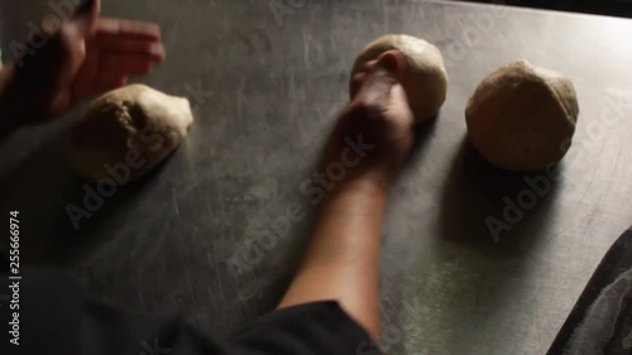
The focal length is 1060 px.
Q: Guess the length of the dough ball seen at 128,133. Roughly is fine.
A: 135 mm, roughly.
Q: How far does the dough ball seen at 128,133 lie from the point of view of this shot? Roughly is fine.
A: About 1082 mm from the camera.
